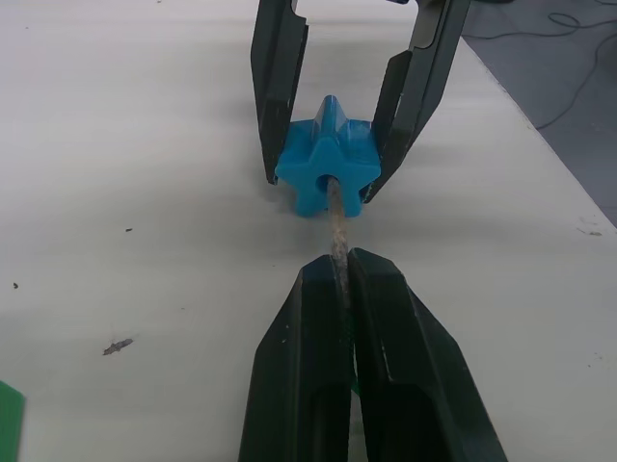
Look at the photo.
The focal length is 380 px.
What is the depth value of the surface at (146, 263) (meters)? Roughly 0.118 meters from the viewpoint.
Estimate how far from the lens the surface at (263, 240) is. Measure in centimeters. Depth: 12.5 centimeters.
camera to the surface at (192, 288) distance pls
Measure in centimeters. 11.3 centimeters, roughly.
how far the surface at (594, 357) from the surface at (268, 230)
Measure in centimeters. The distance is about 10.1 centimeters.
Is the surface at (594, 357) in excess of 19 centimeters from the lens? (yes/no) No
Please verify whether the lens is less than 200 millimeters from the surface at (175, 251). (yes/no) Yes
